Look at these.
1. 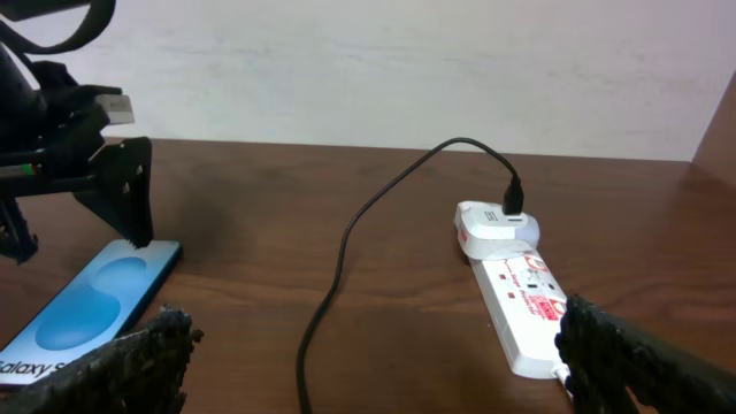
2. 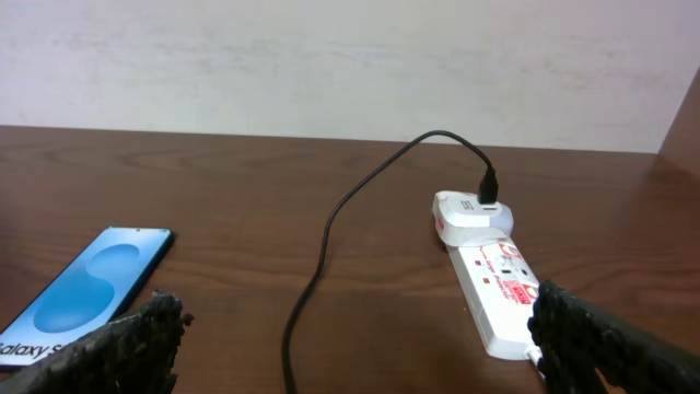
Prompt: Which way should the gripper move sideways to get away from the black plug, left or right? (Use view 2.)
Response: left

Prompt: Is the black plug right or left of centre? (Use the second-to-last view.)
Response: right

